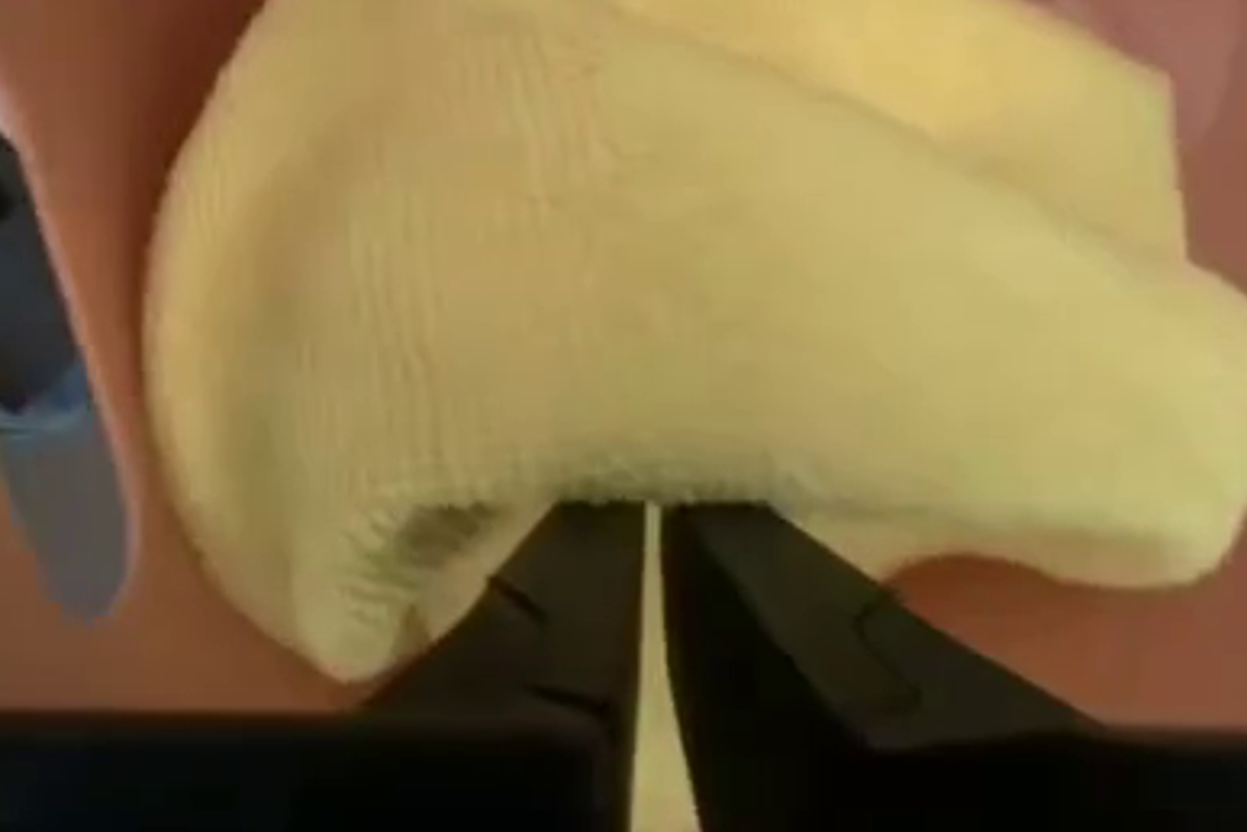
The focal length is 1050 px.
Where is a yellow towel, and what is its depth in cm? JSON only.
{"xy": [713, 240], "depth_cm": 10.0}
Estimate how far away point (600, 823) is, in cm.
3.6
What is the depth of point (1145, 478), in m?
0.106
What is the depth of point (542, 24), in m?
0.106
